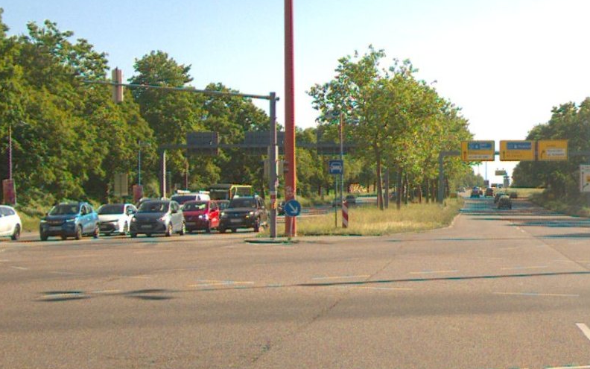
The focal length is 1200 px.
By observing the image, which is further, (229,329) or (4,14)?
(4,14)

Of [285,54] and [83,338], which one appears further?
[285,54]

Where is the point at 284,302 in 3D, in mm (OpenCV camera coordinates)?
(-141, 1689, 18361)

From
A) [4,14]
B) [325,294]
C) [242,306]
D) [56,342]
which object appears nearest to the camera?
[56,342]

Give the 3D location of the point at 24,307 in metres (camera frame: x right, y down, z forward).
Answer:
(-3.83, 1.68, 18.01)

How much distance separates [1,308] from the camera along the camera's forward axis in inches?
699

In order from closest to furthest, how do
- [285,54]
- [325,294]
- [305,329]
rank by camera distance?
[305,329]
[325,294]
[285,54]

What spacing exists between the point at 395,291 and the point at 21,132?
200ft

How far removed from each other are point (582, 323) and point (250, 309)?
4.86m

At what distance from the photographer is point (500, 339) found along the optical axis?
1334 centimetres

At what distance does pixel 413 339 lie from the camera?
13.3 m

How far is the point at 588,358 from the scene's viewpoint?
11.7 meters

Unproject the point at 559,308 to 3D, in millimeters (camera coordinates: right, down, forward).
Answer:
(3771, 1692, 16878)

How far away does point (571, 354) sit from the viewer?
1197cm

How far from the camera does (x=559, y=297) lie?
18941mm

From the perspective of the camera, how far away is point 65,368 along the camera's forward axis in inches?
459

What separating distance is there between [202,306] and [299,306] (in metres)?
1.42

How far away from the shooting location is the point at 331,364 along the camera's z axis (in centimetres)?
1157

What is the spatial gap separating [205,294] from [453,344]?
771 centimetres

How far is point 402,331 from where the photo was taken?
14.1 metres

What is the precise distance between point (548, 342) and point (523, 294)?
260 inches

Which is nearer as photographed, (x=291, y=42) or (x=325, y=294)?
(x=325, y=294)

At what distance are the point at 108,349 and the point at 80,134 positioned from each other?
7007cm
